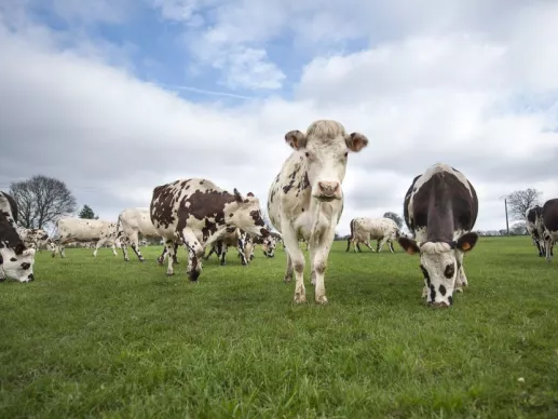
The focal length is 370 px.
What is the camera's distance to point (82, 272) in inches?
528

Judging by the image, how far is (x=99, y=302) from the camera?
711 centimetres

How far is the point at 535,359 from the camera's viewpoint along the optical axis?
311 cm

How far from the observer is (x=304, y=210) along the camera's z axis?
665cm

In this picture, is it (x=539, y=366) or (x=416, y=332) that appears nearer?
(x=539, y=366)

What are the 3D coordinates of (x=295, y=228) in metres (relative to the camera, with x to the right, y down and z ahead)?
(0.31, 0.35, 6.79)

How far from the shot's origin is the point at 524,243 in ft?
113

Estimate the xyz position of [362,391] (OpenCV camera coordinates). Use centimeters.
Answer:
(61, 133, 267)

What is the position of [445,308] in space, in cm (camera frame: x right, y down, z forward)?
(260, 154, 557)

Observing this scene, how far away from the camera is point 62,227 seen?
92.3 feet

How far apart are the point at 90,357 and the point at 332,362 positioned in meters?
2.34

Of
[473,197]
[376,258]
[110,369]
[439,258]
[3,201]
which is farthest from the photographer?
[376,258]

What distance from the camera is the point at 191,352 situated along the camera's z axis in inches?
145

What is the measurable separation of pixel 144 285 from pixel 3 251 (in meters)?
5.07

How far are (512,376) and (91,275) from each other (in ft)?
39.2

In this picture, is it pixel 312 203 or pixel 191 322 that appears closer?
pixel 191 322

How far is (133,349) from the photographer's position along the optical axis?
4053mm

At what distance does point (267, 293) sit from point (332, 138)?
11.3 ft

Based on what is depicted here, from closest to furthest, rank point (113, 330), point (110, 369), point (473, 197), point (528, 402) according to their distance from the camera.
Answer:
point (528, 402) → point (110, 369) → point (113, 330) → point (473, 197)

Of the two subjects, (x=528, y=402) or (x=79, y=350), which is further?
(x=79, y=350)

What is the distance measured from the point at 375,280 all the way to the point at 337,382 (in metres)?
7.12

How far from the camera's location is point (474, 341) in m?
3.70

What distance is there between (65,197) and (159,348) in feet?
194
